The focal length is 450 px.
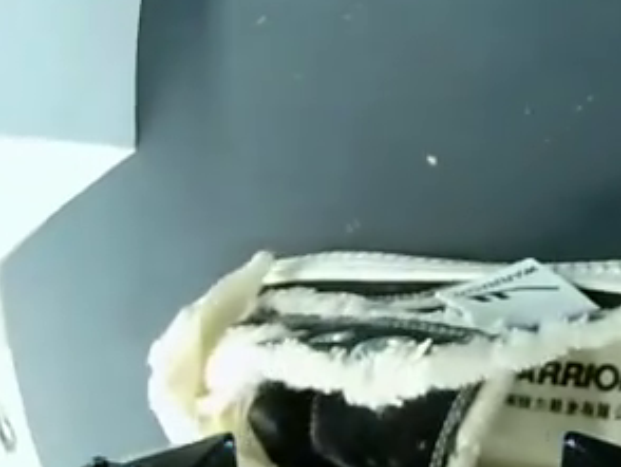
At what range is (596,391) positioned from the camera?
0.113m

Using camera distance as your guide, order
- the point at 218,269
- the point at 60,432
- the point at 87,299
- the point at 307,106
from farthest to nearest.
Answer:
the point at 60,432 → the point at 87,299 → the point at 218,269 → the point at 307,106

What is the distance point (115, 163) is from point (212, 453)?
10.06 inches

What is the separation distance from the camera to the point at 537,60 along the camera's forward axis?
0.150 m

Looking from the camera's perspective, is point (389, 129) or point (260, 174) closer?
point (389, 129)

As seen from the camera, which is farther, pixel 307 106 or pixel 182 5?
pixel 182 5

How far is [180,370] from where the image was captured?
0.143m

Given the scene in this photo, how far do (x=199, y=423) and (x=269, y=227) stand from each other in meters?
0.107

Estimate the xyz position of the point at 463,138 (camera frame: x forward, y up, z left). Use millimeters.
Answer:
(167, 39, -59)

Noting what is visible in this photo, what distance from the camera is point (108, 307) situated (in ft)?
1.019

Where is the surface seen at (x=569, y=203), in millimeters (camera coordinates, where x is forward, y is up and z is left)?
(143, 13, -93)

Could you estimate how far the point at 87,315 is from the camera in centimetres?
33.2

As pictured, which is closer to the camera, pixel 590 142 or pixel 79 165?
pixel 590 142

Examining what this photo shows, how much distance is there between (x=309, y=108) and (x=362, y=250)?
7.3 cm

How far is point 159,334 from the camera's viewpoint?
27.3 centimetres

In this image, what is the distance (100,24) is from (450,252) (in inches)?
10.82

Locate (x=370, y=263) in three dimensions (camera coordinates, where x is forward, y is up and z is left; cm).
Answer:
(17.2, -1.1, -2.3)

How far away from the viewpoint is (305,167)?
20.9cm

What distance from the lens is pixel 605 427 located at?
0.109m

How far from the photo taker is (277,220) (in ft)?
0.712

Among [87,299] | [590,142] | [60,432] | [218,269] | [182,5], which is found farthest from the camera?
[60,432]

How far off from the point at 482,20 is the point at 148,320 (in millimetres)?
256

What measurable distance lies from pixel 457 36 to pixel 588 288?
11.5cm
